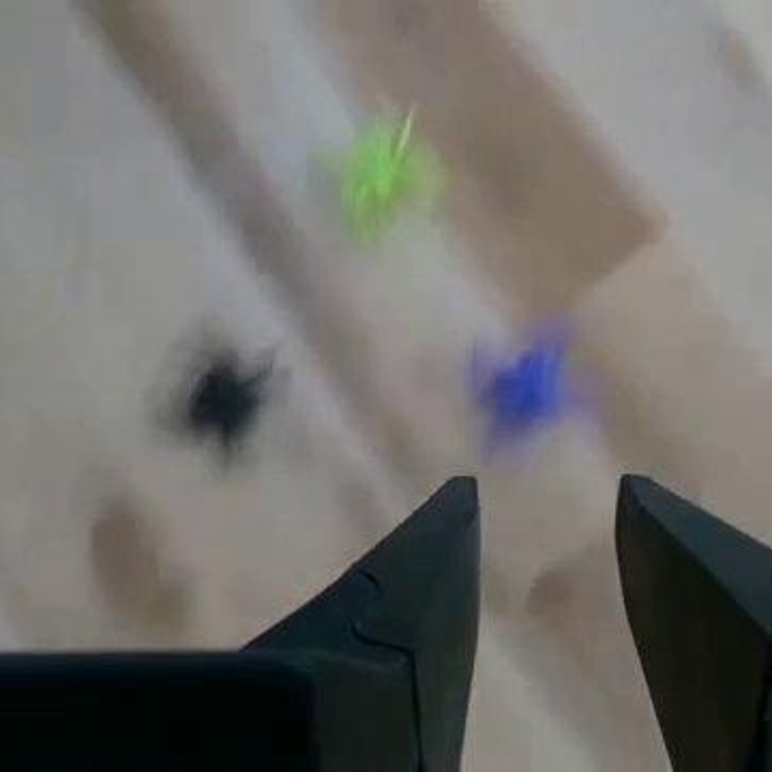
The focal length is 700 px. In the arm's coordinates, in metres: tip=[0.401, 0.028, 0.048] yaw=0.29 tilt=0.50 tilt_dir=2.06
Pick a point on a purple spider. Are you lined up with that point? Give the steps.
Purple spider: pixel (528, 395)
Where the gripper would land: (560, 494)
Gap right in the picture ~ -0.008 m
Gap up in the picture ~ 0.023 m
Picture right, in the arm's axes = (cos(yaw), sin(yaw)) = (cos(0.29), sin(0.29)) = (0.958, 0.286)
Picture up, in the arm's axes = (-sin(yaw), cos(yaw)) = (-0.286, 0.958)
Move = gap right * picture right + gap up * picture up = -0.008 * (0.958, 0.286) + 0.023 * (-0.286, 0.958) = (-0.014, 0.020) m
Goal = tip + move = (0.401, 0.028) + (-0.014, 0.020) = (0.387, 0.048) m
Length of the move = sqrt((-0.014)**2 + 0.020**2) = 0.024 m
Lined up (within 0.02 m)? 0.024 >= 0.02, so no
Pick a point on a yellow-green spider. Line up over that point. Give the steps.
Yellow-green spider: pixel (389, 168)
Where the gripper would land: (560, 494)
Gap right in the picture ~ -0.042 m
Gap up in the picture ~ 0.080 m
Picture right, in the arm's axes = (cos(yaw), sin(yaw)) = (cos(0.29), sin(0.29)) = (0.958, 0.286)
Picture up, in the arm's axes = (-sin(yaw), cos(yaw)) = (-0.286, 0.958)
Move = gap right * picture right + gap up * picture up = -0.042 * (0.958, 0.286) + 0.080 * (-0.286, 0.958) = (-0.063, 0.065) m
Goal = tip + move = (0.401, 0.028) + (-0.063, 0.065) = (0.338, 0.093) m
Length of the move = sqrt((-0.063)**2 + 0.065**2) = 0.091 m
Already lined up (within 0.02 m)? 0.091 >= 0.02, so no
